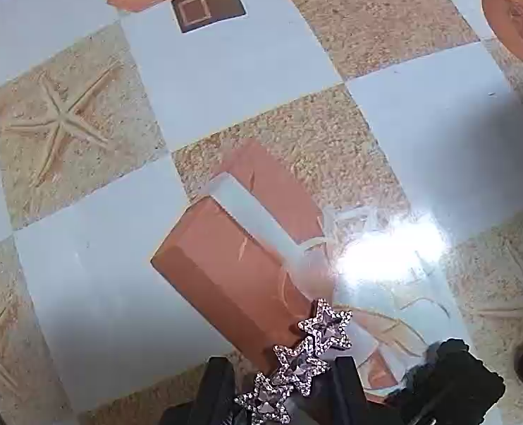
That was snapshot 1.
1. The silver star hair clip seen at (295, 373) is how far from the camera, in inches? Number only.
4.8
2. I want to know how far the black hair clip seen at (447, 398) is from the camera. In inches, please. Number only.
4.4
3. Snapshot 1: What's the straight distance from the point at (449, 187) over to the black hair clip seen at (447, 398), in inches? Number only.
2.7
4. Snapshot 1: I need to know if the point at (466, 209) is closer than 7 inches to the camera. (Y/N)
Y.
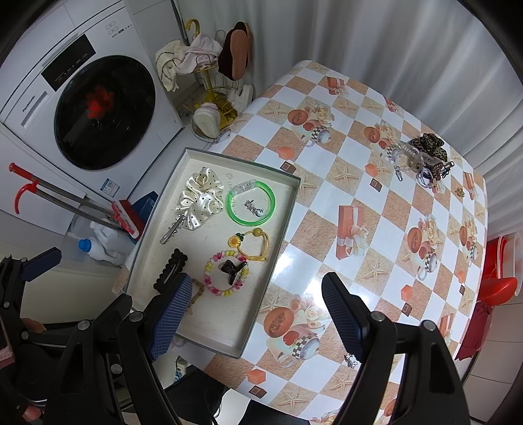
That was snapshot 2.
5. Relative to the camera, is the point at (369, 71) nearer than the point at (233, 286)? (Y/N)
N.
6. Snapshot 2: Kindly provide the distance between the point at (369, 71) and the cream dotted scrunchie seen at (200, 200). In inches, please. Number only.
30.8
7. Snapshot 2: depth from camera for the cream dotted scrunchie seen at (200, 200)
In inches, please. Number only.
11.4
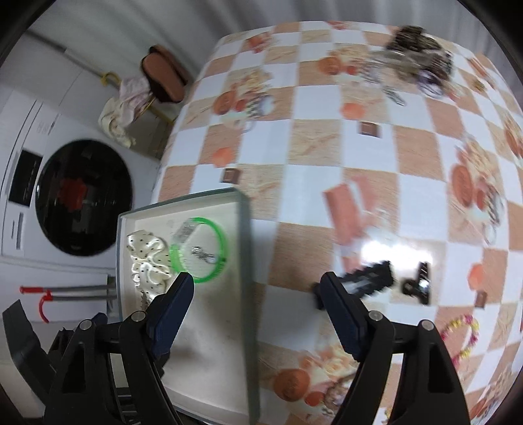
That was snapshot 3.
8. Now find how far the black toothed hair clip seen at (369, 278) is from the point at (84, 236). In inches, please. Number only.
36.4
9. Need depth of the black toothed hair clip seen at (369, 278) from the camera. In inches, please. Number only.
6.3
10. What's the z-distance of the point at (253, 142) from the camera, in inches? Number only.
9.3
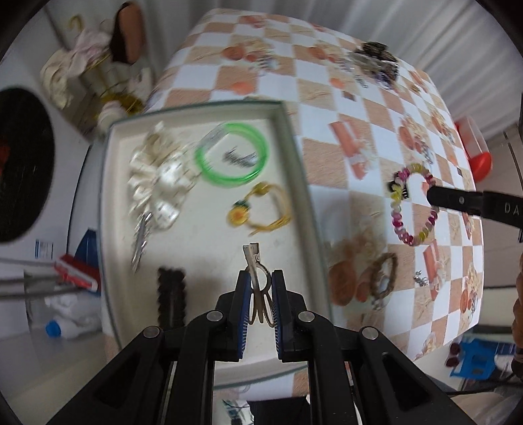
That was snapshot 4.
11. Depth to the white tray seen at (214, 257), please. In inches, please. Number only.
7.7
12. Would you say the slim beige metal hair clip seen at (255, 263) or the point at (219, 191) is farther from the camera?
point at (219, 191)
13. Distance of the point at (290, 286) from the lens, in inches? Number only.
8.0
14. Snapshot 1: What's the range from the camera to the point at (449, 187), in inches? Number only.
5.3
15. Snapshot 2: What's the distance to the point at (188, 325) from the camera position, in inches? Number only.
11.0
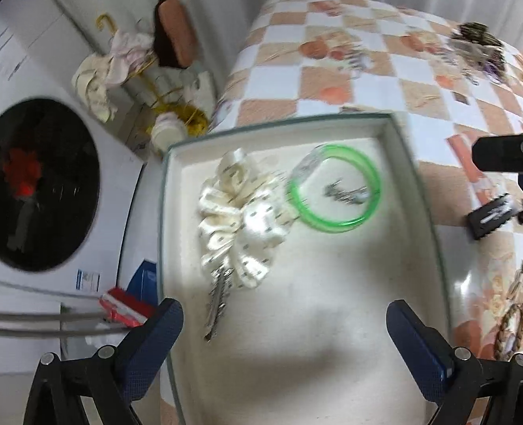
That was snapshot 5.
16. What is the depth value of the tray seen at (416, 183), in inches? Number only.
6.4
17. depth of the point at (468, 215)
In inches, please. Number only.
6.7
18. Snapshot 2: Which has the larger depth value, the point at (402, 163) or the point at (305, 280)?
point at (402, 163)
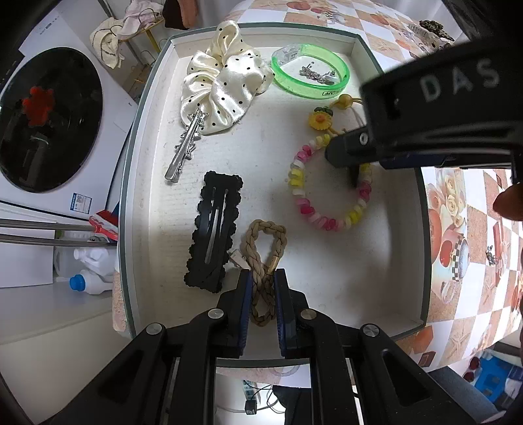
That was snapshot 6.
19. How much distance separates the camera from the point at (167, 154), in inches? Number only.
5.7
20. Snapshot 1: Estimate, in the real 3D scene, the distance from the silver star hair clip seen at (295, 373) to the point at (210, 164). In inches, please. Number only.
2.8
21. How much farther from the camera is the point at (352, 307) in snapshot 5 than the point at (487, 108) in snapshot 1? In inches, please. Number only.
0.9
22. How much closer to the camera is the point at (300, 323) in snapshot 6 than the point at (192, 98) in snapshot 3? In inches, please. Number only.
9.1
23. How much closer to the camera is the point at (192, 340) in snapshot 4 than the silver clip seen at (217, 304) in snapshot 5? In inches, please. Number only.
4.7
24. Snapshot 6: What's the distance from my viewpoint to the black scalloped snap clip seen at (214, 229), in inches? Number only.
5.3
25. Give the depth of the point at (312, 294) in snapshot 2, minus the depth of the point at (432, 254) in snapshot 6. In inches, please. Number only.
6.0
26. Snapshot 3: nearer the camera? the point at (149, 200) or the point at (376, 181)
point at (376, 181)
